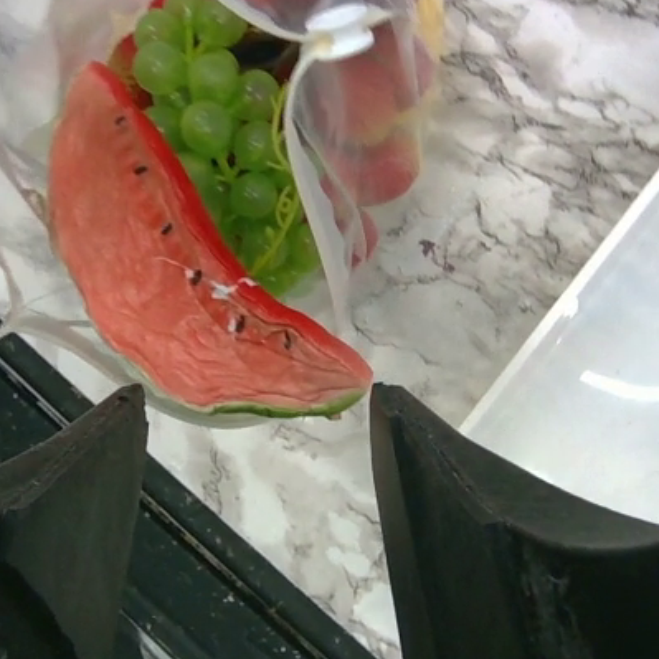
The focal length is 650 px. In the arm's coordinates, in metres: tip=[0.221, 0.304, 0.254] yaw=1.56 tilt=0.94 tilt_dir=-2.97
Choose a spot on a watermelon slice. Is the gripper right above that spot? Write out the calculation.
Watermelon slice: at (212, 344)
Spot straight below the gripper: (310, 388)
Offset right in the image ≈ -0.033 m
Offset up in the image ≈ 0.014 m
Image right, in the arm's axes = (cos(yaw), sin(yaw)) = (cos(1.56), sin(1.56)) = (0.011, 1.000)
Image up, in the arm's axes = (-sin(yaw), cos(yaw)) = (-1.000, 0.011)
Move = offset right × image right + offset up × image up = -0.033 × (0.011, 1.000) + 0.014 × (-1.000, 0.011) = (-0.014, -0.033) m
Goal = tip + move = (0.221, 0.304) + (-0.014, -0.033) = (0.207, 0.271) m
Length of the move = √((-0.014)² + (-0.033)²) = 0.036 m
Lined up (within 0.02 m)? 0.036 ≥ 0.02, so no
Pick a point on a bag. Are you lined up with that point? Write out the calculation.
Bag: at (7, 38)
Spot straight below the gripper: (310, 388)
Offset right in the image ≈ -0.251 m
Offset up in the image ≈ 0.230 m
Image right, in the arm's axes = (cos(yaw), sin(yaw)) = (cos(1.56), sin(1.56)) = (0.011, 1.000)
Image up, in the arm's axes = (-sin(yaw), cos(yaw)) = (-1.000, 0.011)
Move = offset right × image right + offset up × image up = -0.251 × (0.011, 1.000) + 0.230 × (-1.000, 0.011) = (-0.233, -0.248) m
Goal = tip + move = (0.221, 0.304) + (-0.233, -0.248) = (-0.012, 0.056) m
Length of the move = √((-0.233)² + (-0.248)²) = 0.340 m
Lined up (within 0.02 m)? 0.340 ≥ 0.02, so no
